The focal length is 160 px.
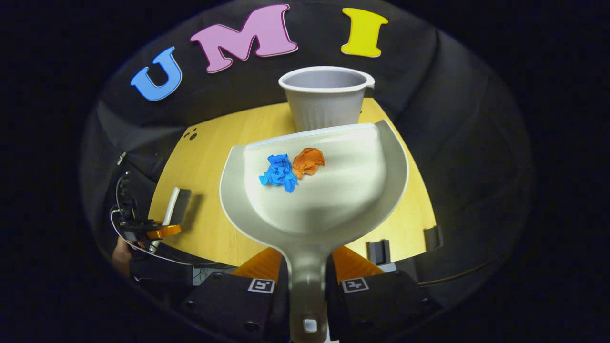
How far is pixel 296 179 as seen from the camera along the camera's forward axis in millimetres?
176

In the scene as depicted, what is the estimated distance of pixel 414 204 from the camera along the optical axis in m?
0.283

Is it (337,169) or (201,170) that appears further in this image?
(201,170)

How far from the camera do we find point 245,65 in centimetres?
38.2

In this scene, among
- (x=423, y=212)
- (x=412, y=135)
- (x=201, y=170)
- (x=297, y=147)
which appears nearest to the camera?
(x=297, y=147)

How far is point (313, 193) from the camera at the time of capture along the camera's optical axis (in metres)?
0.166

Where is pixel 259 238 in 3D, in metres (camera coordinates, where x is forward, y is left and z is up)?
(0.121, 0.042, -0.064)

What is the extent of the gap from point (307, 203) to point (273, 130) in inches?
14.79

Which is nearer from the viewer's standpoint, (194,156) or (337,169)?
(337,169)

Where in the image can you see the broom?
(172, 209)

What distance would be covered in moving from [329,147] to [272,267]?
153mm

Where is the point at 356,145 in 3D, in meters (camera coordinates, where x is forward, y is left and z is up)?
(0.170, -0.059, 0.040)

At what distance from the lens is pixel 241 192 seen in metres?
0.173

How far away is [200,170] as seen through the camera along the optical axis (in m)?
0.414

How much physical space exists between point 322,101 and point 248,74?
412 millimetres

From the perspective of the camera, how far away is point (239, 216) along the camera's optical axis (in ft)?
0.463

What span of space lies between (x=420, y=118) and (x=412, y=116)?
0.141 feet

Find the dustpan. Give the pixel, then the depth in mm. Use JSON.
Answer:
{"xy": [333, 190], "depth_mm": 162}

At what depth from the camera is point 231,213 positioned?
136 millimetres

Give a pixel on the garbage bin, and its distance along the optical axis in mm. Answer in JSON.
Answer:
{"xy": [326, 98], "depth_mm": 236}
